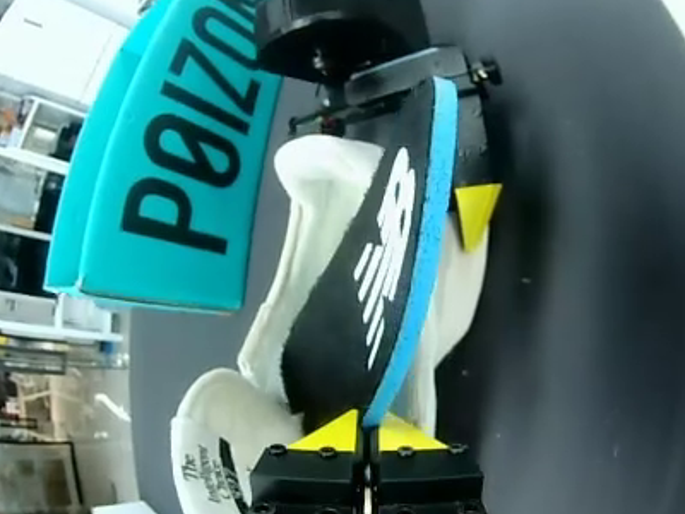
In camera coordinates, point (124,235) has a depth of 9.4in.
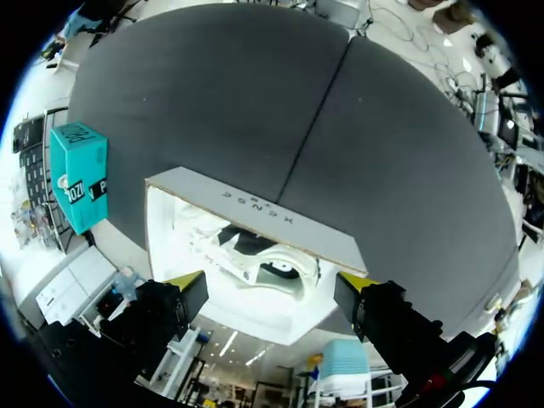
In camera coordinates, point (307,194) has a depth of 12.0in.
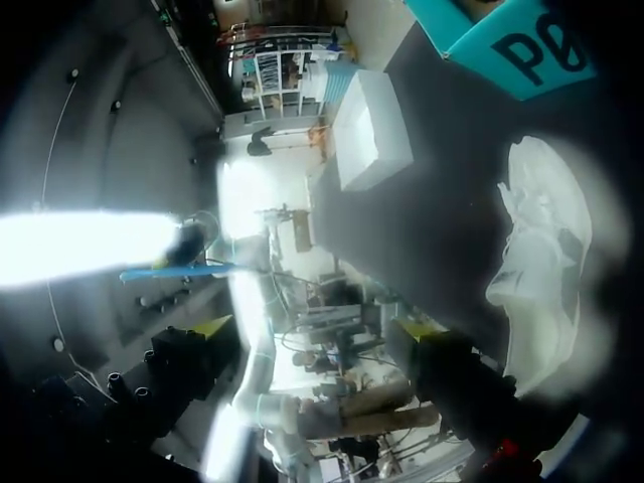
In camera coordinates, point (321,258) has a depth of 192.8in.
